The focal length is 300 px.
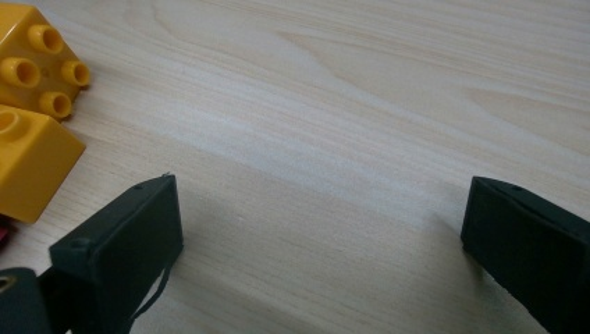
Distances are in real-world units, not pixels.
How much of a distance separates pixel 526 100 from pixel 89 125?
0.18m

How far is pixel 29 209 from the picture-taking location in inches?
3.84

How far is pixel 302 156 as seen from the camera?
0.11 meters

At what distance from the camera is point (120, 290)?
60 millimetres

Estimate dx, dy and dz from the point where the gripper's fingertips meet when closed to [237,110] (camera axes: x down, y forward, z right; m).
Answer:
(-0.029, 0.010, -0.032)

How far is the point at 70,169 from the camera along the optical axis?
10.9cm

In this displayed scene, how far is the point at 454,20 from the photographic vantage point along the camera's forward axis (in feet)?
0.48

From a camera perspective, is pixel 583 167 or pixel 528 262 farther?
pixel 583 167

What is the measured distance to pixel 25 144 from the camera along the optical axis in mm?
92

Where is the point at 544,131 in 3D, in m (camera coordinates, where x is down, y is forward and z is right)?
(-0.014, 0.117, 0.098)

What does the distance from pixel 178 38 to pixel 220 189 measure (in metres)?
0.08

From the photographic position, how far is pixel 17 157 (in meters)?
0.09

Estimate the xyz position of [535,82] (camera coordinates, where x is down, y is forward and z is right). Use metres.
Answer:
(-0.036, 0.129, 0.103)

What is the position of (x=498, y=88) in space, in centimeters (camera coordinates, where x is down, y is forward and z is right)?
(-3.3, 12.7, 8.7)

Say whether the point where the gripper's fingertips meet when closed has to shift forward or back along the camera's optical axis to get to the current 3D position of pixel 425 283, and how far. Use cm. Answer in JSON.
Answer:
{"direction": "back", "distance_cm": 2.1}

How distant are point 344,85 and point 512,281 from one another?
9.0cm

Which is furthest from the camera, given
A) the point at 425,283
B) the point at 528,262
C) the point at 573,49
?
the point at 573,49

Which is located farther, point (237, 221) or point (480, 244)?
point (237, 221)

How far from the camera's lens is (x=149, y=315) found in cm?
8.8

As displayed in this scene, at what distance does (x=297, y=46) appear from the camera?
13.9cm

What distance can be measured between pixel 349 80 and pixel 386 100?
0.02m

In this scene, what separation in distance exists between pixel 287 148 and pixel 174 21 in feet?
0.30

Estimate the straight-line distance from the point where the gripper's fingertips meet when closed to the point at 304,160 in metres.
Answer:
0.01

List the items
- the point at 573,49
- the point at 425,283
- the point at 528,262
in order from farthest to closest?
1. the point at 573,49
2. the point at 425,283
3. the point at 528,262

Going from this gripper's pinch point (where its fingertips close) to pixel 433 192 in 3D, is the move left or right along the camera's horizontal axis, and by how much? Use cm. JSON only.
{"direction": "right", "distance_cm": 4.0}
